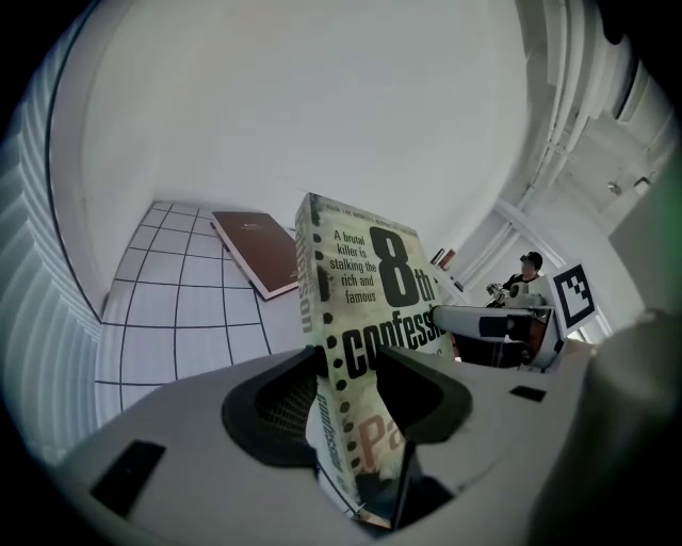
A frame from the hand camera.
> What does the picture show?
A gripper holds a paperback book upright near a white gridded surface with a brown book lying on it, and a person in a cap is in the background.
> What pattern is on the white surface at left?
a grid of dark lines
> How far is pixel (394, 288) from where the picture was taken? Report lengths in inches.
4.9 in
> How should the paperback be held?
Grip it firmly but gently across its spine so the cover and pages don't bend or tear.
> Is the point at (260, 252) nearer than 6 in to the camera or not?
No
